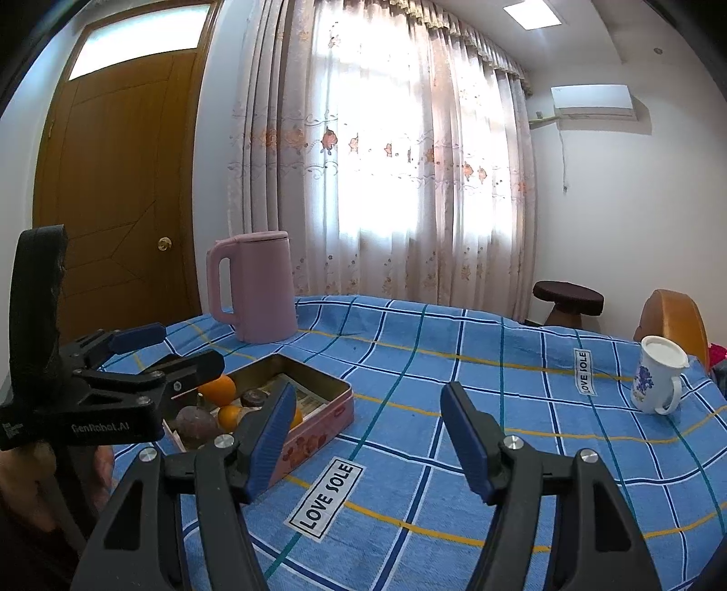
Tell me how far into the scene the point at 281,316 sits, measured from the camera.
(A) 0.879 m
(B) 0.545 m
B
What depth does the camera see the point at 160,383 at?
(A) 0.339 m
(B) 0.190 m
(C) 0.106 m
(D) 0.059 m
C
How far would I have to move to get from the point at 545,294 to the point at 160,383 in a straight line?
(A) 0.567 m
(B) 2.167 m
(C) 1.109 m
B
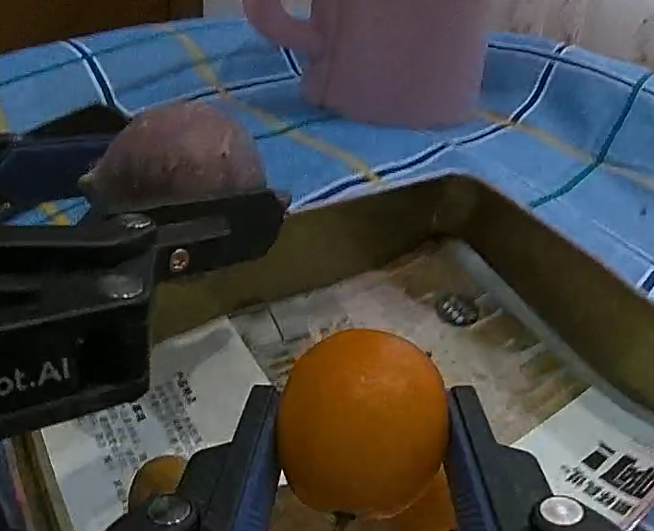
Tell me how far into the scene the point at 251,243 sits, measured from the camera.
(A) 0.031 m
(B) 0.064 m
(C) 0.015 m
(D) 0.134 m
D
What depth does the camera see the point at 154,265 at?
(A) 0.010 m
(B) 0.023 m
(C) 0.107 m
(D) 0.049 m
C
How far would I have to move to get from the point at 251,243 to the point at 154,265 in a straight line?
(A) 0.061 m
(B) 0.119 m
(C) 0.031 m
(D) 0.234 m
C
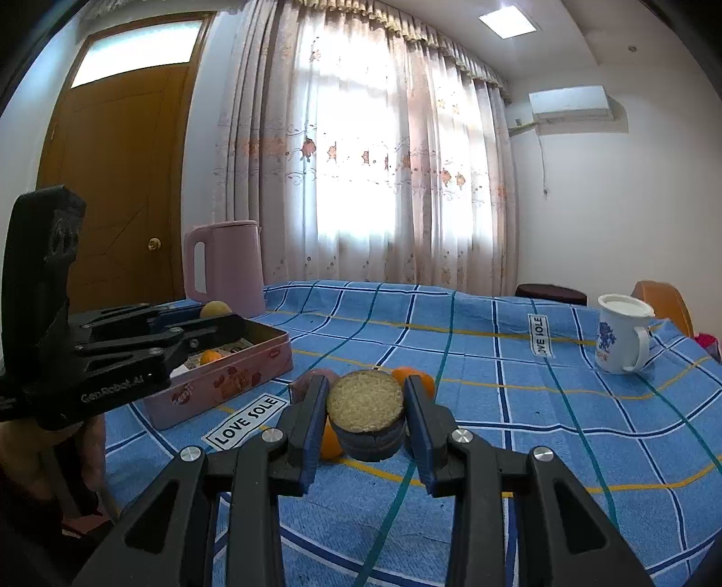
Tell me how far into the scene the point at 399,301 sits, measured from the camera.
(A) 0.360 m
(B) 0.250 m
(C) 0.520 m
C
What depth does the camera see the point at 476,258 at?
(A) 3.007 m
(B) 1.364 m
(C) 2.025 m
C
How far would I have to move to get from the point at 476,258 to the point at 511,213 in a straight line?
(A) 1.000 m
(B) 0.624 m
B
